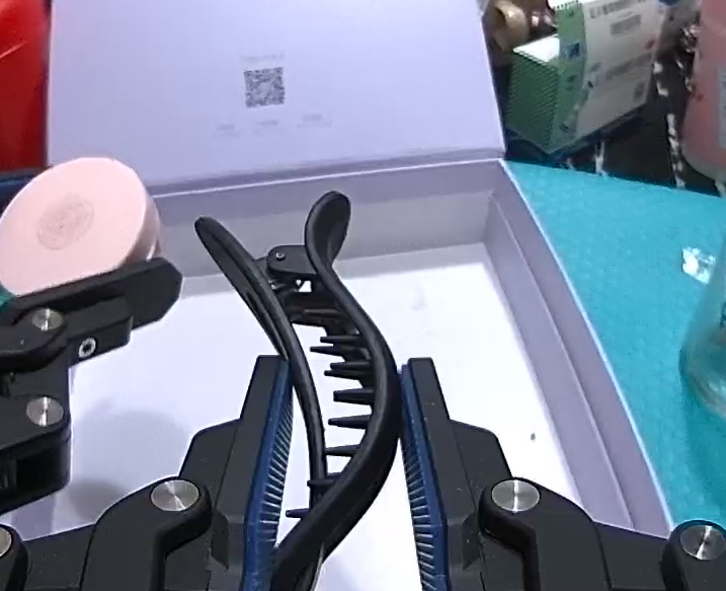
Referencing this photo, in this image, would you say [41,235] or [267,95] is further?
[267,95]

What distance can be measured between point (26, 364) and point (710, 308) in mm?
248

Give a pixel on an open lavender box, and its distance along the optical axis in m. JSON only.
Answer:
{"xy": [571, 329], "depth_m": 0.233}

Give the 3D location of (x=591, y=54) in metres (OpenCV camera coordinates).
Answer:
(0.141, -0.143, 0.341)

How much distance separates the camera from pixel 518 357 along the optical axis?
27.7cm

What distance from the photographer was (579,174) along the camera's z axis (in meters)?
0.355

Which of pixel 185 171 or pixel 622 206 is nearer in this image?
pixel 185 171

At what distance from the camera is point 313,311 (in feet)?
0.421

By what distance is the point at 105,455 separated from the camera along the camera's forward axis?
247 mm

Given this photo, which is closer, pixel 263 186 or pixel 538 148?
pixel 263 186

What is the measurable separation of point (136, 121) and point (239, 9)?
7.5 cm

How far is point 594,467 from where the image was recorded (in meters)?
0.217

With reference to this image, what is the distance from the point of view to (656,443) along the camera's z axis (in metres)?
0.245

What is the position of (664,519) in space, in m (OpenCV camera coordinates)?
(0.092, 0.072, 0.168)

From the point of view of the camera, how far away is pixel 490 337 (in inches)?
11.25

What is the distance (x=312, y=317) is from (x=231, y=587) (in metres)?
0.068

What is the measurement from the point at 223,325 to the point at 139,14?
0.161 meters

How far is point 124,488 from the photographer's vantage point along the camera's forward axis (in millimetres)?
236
